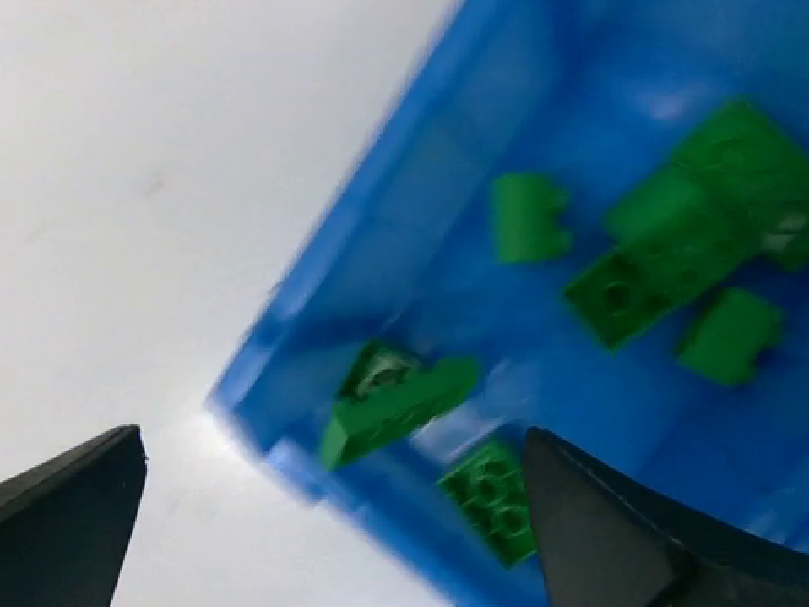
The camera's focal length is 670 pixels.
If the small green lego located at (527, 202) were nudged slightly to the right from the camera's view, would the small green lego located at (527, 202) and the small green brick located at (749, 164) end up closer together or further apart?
closer together
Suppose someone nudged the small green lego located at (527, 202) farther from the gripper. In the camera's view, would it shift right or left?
right
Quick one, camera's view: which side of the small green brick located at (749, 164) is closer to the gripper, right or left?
left
